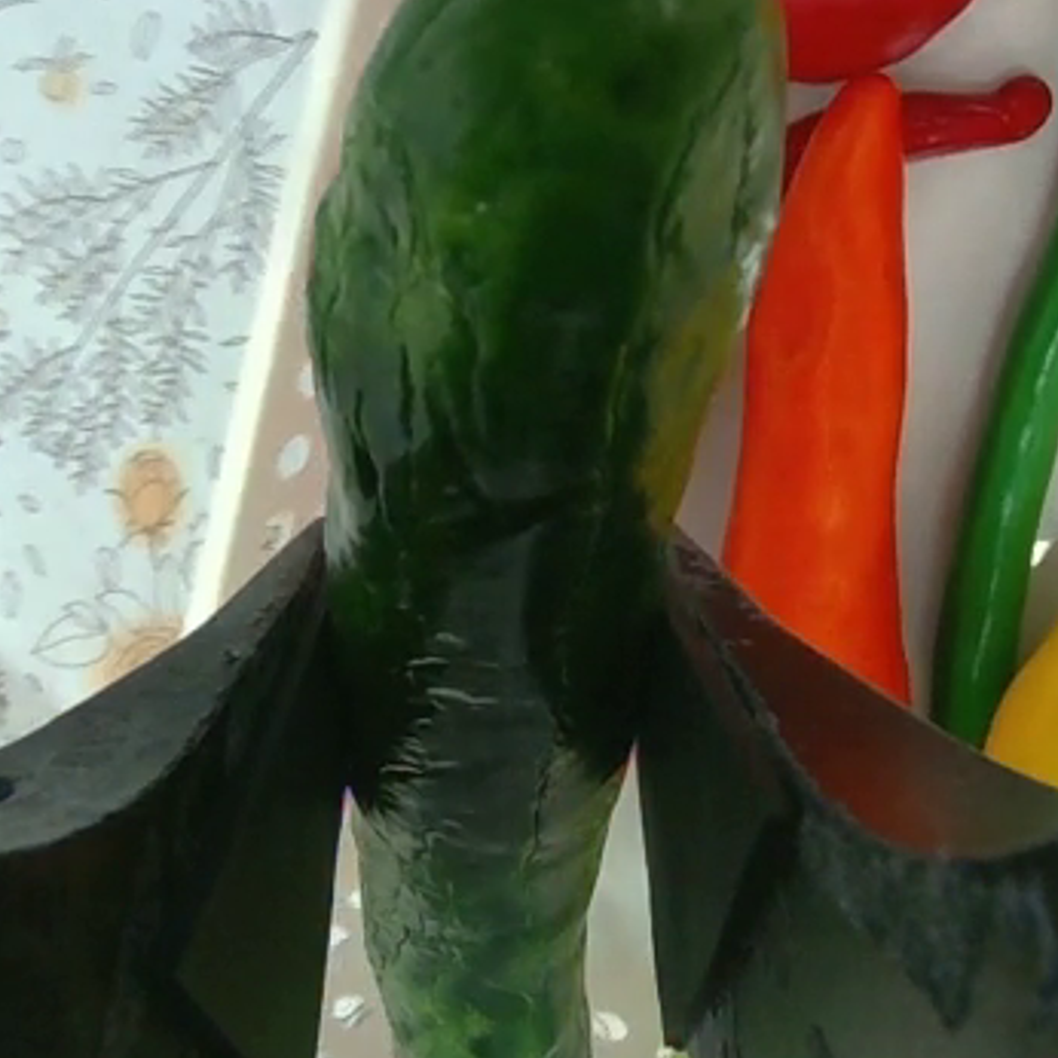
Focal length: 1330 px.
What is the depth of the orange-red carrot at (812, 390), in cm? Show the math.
Actual size ≈ 2.8 cm
Endpoints: (743, 391), (902, 389)
Size in the image = √((902 − 743)² + (391 − 389)²) = 159 px
Distance = focal length × actual size ÷ size in the image = 1330 × 2.8 ÷ 159 = 23.4 cm
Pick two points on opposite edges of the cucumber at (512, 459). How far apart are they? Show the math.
Actual size ≈ 2.7 cm
Endpoints: (325, 419), (681, 495)
Size in the image = √((681 − 325)² + (495 − 419)²) = 364 px
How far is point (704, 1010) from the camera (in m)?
0.096
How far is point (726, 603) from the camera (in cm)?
11.2
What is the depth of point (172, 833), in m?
0.070
